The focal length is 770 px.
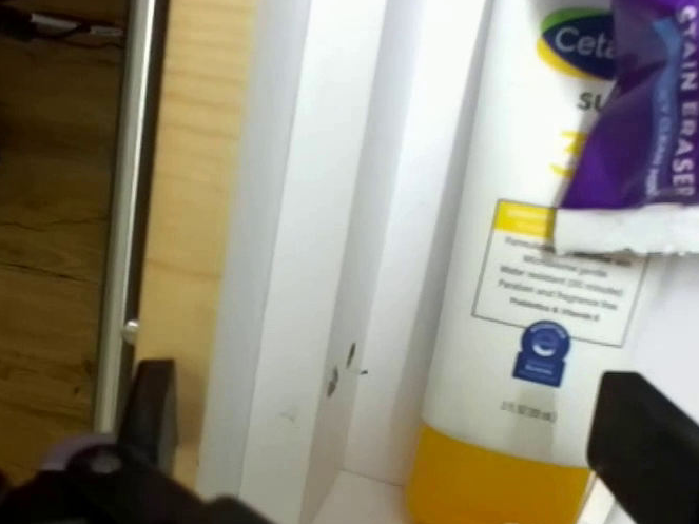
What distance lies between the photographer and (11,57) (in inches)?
41.02

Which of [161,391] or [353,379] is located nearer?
[161,391]

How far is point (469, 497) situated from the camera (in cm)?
20.9

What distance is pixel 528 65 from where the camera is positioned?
0.20 m

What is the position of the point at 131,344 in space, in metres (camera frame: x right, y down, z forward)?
(-0.047, 0.018, 0.162)

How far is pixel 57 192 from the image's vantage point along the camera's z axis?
3.482ft

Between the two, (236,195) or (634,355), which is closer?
(236,195)

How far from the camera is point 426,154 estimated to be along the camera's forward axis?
0.22m

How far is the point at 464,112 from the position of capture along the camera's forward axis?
214 mm

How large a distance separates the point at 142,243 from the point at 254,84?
0.04 metres

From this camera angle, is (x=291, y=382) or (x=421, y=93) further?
(x=421, y=93)

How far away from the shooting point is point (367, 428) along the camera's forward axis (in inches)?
9.30

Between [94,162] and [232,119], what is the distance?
37.77 inches

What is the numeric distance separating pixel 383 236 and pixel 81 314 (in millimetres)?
961

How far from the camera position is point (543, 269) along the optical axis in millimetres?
200

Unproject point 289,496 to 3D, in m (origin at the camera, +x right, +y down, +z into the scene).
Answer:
(-0.015, 0.058, 0.188)

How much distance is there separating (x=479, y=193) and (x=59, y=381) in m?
1.05
